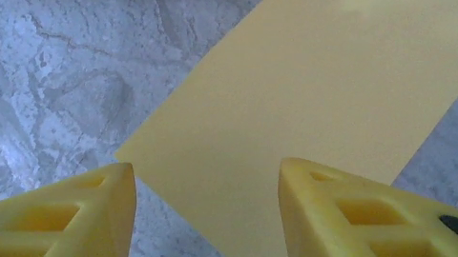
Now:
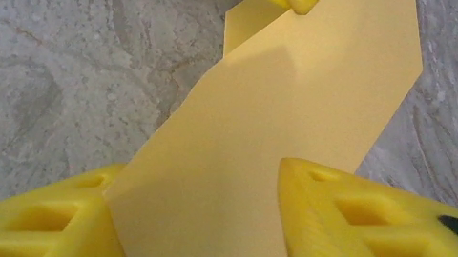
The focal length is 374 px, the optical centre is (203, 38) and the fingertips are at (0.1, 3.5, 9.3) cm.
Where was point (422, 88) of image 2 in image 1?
out of view
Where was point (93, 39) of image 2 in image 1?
[149, 43]
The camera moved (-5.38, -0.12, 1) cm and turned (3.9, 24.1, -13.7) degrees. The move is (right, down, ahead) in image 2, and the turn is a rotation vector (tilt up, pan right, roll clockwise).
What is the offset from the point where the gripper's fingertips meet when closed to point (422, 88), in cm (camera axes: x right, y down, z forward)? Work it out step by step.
Same point in image 1: out of view, so can't triangulate
Estimated depth ≈ 21.5 cm
Right of the camera = (x − centre x) × depth ÷ focal length = (422 − 203) × 21.5 ÷ 374 = 12.6 cm
Down from the camera = (y − centre y) × depth ÷ focal length = (88 − 38) × 21.5 ÷ 374 = 2.9 cm
From the fingertips = (right, down, depth) − fingertips = (12.6, 2.9, 21.5) − (0.1, 3.5, 9.3) = (12.5, -0.6, 12.2) cm
Between the fingers? no
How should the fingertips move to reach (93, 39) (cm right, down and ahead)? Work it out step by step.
Same point in image 1: (149, 43)
Lens distortion: small
Corrected for the turn = (149, 43) rotated by (-3.9, -24.1, 13.7) degrees = (-35, 35)
Parallax in x = -35 − 93 = -128 px
Pixels from centre = -35 − 203 = -238 px
Depth = (focal length × move right − pixels from centre × move ahead) ÷ parallax = (374 × (-5.38) − (-238) × 1) ÷ (-128) = (-2012.12 − (-238)) ÷ (-128) = -1774.12 ÷ (-128) = 13.9 cm
Right of the camera = (x − centre x) × depth ÷ focal length = (93 − 203) × 13.9 ÷ 374 = -4.1 cm
Down from the camera = (y − centre y) × depth ÷ focal length = (39 − 38) × 13.9 ÷ 374 = 0.0 cm
From the fingertips = (right, down, depth) − fingertips = (-4.1, 0.0, 13.9) − (0.1, 3.5, 9.3) = (-4.2, -3.5, 4.6) cm
Between the fingers? no
